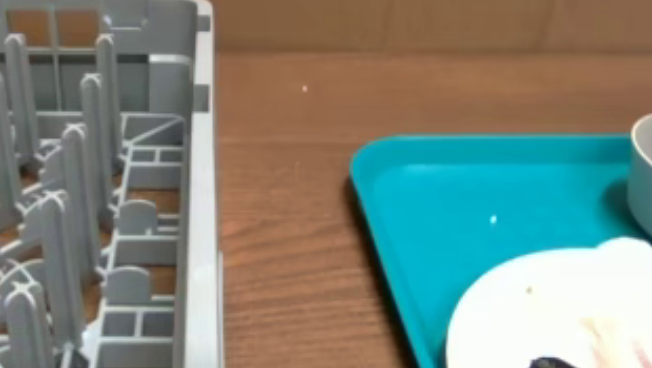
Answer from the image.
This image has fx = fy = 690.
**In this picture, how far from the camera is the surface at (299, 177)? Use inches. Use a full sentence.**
Relative to the camera, the surface at (299, 177) sits at a depth of 17.6 in.

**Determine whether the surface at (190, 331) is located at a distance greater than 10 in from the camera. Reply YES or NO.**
NO

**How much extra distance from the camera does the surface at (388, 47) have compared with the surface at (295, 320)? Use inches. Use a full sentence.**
The depth gap between the surface at (295, 320) and the farther surface at (388, 47) is 11.6 in.

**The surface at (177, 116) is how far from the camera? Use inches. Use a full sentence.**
The camera's distance to the surface at (177, 116) comes out to 17.7 in.

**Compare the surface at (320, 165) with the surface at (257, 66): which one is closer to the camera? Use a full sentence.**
In this photo, of the surface at (320, 165) and the surface at (257, 66), the one closer to the camera is the surface at (320, 165).

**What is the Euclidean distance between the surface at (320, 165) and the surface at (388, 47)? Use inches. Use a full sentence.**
Measured point to point, the surface at (320, 165) and the surface at (388, 47) are 8.5 in apart.

